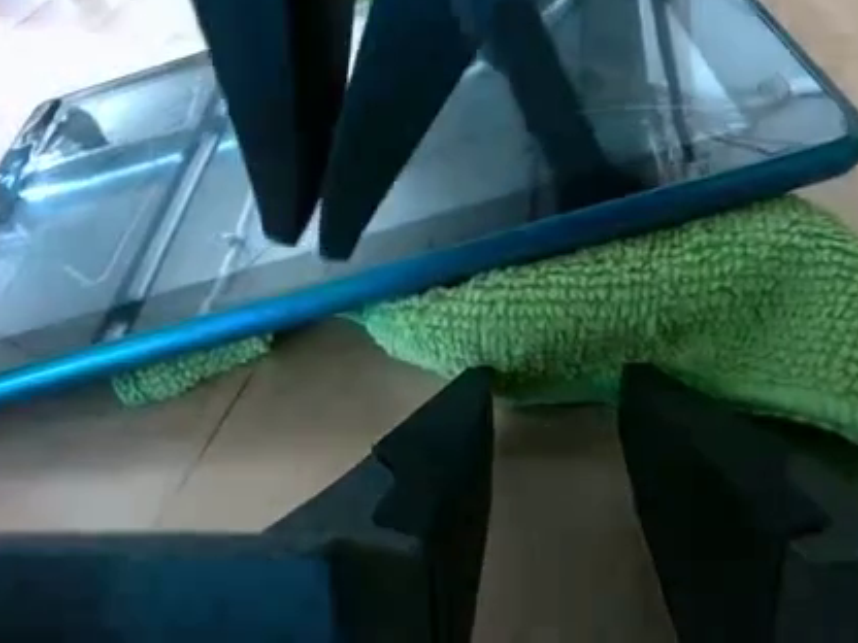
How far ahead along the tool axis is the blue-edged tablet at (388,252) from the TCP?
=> 0.022 m.
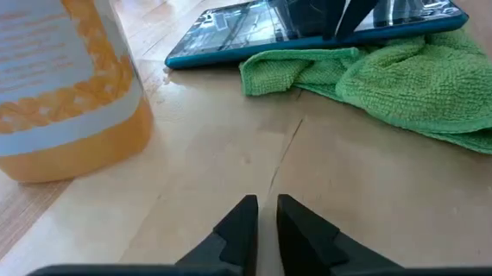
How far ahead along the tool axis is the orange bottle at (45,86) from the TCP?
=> 0.018 m.
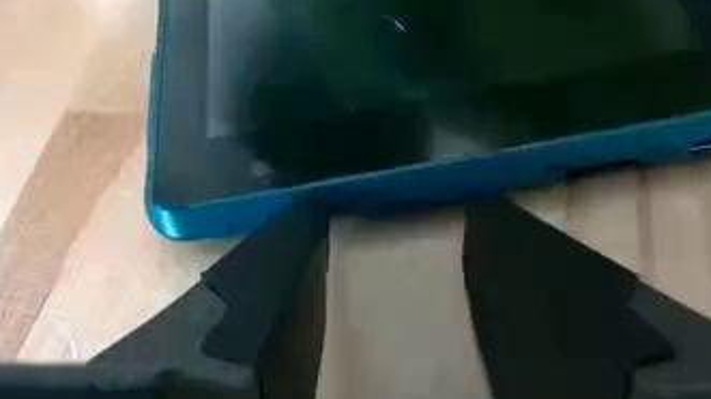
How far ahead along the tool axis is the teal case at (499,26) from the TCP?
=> 0.029 m.
